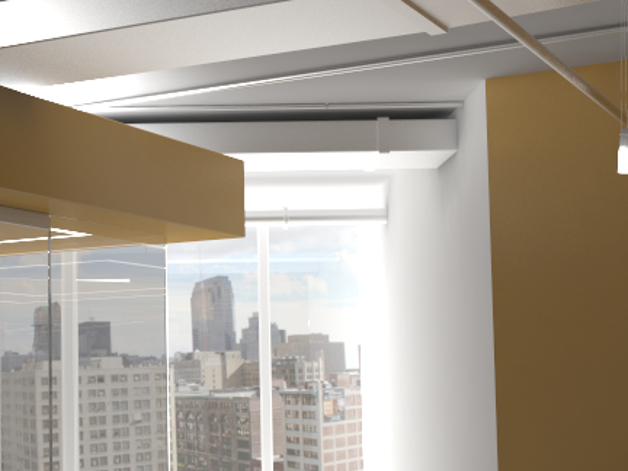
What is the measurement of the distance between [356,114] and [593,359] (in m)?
3.36

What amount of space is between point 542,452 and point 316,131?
3.62 metres

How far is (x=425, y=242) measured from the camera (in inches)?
548

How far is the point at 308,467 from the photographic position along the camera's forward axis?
1862 cm

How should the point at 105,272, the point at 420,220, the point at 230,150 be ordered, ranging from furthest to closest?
the point at 420,220 > the point at 230,150 > the point at 105,272

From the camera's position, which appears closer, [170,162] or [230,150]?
[170,162]

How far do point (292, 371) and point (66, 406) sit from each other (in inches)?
360

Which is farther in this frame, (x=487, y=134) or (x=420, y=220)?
(x=420, y=220)

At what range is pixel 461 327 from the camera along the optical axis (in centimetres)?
1214

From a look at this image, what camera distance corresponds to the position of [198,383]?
18614 mm

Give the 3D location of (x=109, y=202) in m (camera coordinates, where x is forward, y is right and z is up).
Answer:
(9.66, -1.54, 0.25)

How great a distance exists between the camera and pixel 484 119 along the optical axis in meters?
11.2

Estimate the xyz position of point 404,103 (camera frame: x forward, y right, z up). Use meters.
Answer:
(11.94, 0.81, 1.19)

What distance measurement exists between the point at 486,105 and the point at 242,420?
8744 millimetres

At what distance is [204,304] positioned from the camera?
738 inches

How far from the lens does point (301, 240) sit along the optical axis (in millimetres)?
18999

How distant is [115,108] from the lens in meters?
11.7

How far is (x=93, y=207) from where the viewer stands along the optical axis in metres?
9.47

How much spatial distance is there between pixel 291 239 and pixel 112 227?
852 cm

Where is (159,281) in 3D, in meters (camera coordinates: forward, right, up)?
(11.18, -1.35, -0.40)

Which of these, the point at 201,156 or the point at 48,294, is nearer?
the point at 48,294

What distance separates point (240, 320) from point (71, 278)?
8.88 meters

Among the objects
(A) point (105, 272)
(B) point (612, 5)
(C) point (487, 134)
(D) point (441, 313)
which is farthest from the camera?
(D) point (441, 313)
